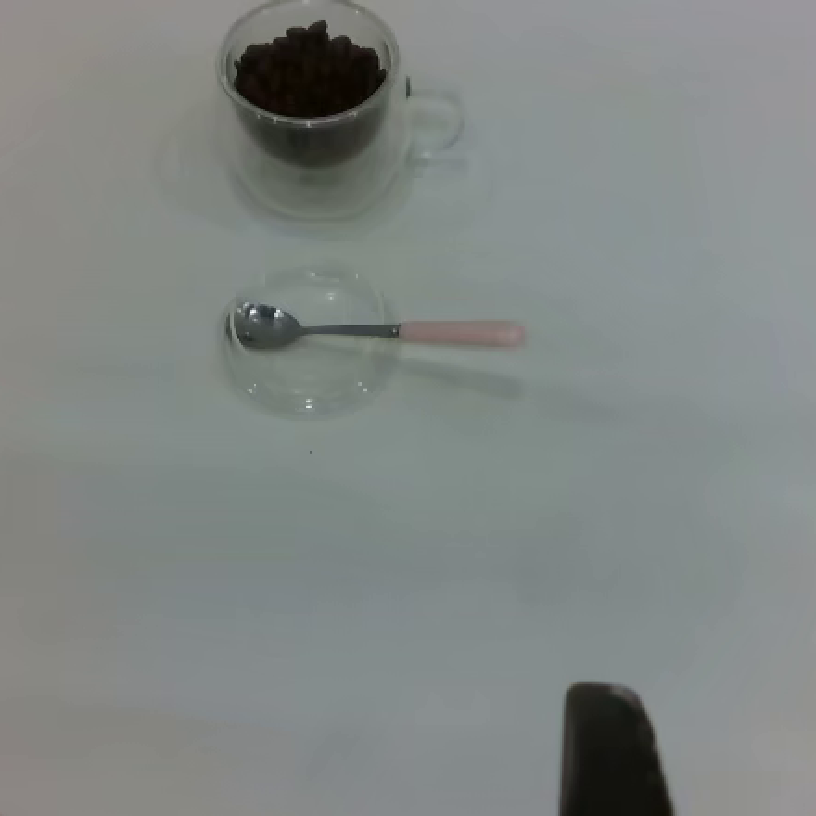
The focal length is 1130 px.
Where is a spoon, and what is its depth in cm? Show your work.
Pixel: (262, 325)
Edge pixels: (234, 325), (518, 325)
Size in pixels = 518 − 234 = 284 px
True size ≈ 14.1 cm
Depth = focal length × true size ÷ size in pixels = 1130 × 14.1 ÷ 284 = 56.1 cm
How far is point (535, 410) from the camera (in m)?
0.540
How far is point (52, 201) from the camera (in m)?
0.602
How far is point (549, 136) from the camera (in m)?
0.625
